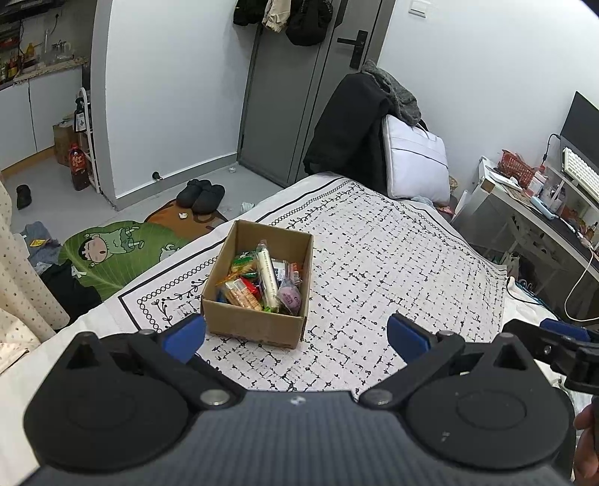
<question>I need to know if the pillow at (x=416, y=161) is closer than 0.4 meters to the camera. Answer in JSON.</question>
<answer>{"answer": false}</answer>
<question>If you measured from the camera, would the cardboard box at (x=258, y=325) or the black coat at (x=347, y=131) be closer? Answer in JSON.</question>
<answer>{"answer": "cardboard box"}</answer>
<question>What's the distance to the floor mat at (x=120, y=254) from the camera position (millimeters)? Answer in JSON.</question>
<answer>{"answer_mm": 1037}</answer>
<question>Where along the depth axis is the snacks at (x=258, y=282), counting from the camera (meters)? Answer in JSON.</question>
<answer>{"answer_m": 0.496}</answer>
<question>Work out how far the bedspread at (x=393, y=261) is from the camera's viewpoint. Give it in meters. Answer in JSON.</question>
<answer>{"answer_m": 0.644}</answer>
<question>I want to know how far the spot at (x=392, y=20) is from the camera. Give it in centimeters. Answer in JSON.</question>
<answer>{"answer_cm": 89.1}</answer>
